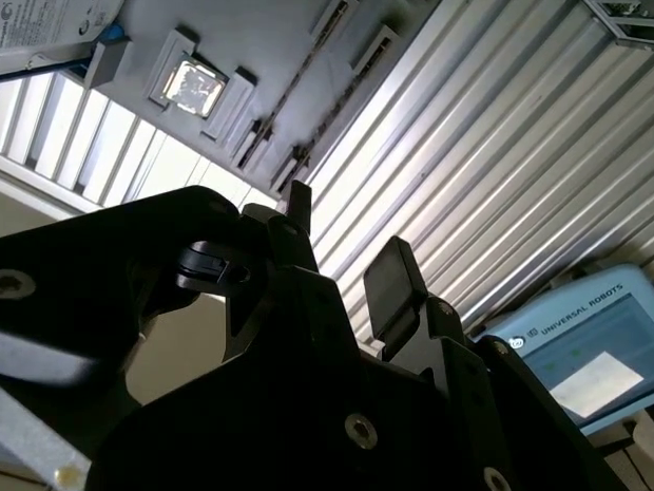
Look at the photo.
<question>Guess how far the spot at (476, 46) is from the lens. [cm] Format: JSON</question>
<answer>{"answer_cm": 29.9}</answer>
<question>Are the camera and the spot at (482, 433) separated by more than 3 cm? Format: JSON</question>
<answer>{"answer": true}</answer>
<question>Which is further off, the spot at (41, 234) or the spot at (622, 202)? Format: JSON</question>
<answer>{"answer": "spot at (622, 202)"}</answer>
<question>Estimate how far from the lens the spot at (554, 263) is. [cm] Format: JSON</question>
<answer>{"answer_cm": 40.0}</answer>
